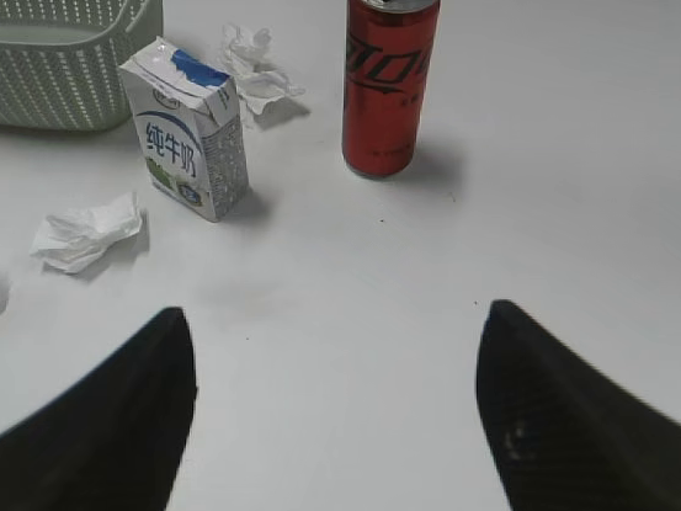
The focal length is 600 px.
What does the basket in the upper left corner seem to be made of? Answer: It seems to be made of plastic.
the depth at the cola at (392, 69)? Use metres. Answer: about 0.372 metres
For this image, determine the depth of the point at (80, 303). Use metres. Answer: about 0.398 metres
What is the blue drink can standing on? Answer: The can is actually red, and it is standing on a white surface.
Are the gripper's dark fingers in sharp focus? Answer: No, the dark gripper fingers look blurry.
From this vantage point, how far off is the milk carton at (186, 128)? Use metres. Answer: about 0.367 metres
